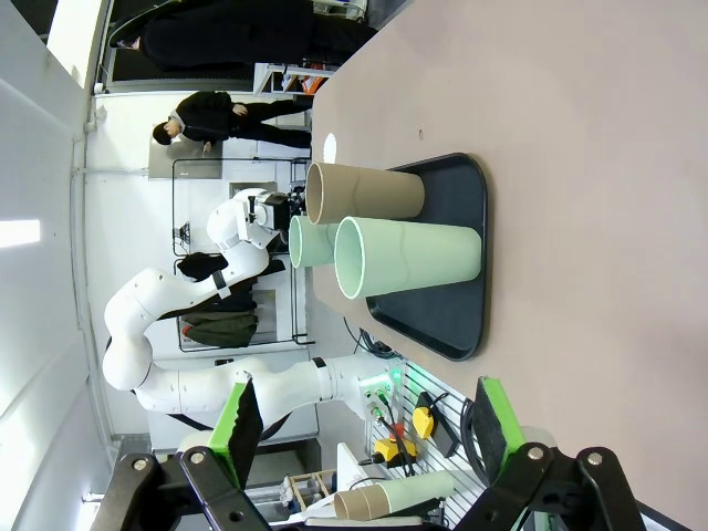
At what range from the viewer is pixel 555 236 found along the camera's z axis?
0.35 m

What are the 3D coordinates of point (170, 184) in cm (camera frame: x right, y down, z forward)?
(-192.8, -97.1, 378.1)

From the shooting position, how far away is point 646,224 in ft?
0.85

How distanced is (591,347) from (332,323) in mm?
3456

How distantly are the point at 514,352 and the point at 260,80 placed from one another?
330.5 centimetres

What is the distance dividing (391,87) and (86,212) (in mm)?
4010

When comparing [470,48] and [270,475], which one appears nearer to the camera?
[470,48]

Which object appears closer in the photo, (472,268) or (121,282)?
(472,268)

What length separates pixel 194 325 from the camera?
12.744 ft

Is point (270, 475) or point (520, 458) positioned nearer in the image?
point (520, 458)

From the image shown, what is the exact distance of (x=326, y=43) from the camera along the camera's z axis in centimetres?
215.7

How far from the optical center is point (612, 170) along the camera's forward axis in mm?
284

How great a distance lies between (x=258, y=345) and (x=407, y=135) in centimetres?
401.6

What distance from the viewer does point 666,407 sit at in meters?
0.24

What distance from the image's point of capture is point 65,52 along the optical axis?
2812 mm

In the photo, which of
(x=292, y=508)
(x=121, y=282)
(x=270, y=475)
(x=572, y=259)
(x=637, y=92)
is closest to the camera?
(x=637, y=92)

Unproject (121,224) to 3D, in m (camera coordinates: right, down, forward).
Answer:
(-2.425, -0.555, 3.616)

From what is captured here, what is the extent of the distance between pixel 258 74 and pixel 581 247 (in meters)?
3.40

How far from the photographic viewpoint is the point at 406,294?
25.21 inches

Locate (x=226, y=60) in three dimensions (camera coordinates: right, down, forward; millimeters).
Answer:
(-787, -1308, 2082)

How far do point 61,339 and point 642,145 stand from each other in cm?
384.1

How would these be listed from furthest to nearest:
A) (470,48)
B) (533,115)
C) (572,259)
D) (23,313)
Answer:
(23,313), (470,48), (533,115), (572,259)

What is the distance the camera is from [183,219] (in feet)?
12.73
